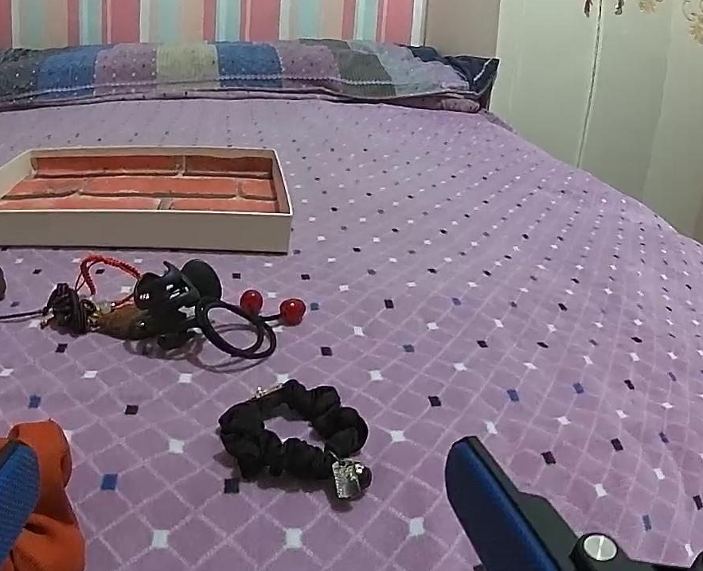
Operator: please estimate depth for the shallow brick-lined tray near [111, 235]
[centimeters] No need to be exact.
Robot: About 38 centimeters.
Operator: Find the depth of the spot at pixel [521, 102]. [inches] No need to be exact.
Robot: About 56 inches.
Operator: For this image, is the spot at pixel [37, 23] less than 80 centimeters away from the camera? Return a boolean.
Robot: False
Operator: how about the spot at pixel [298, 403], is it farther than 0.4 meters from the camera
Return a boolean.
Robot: False
